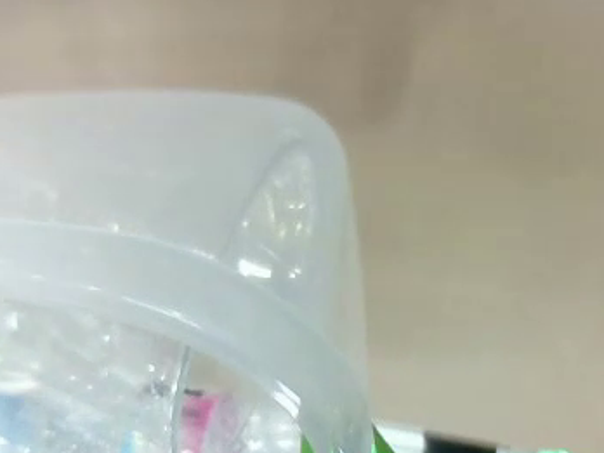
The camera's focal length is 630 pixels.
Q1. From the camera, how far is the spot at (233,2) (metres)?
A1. 0.294

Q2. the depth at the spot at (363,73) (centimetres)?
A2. 29.9

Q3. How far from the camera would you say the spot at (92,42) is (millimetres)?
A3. 321

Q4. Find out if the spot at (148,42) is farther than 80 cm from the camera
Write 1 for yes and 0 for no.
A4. 0

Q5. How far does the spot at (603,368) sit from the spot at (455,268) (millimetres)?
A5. 120

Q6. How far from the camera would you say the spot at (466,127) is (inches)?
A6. 11.8

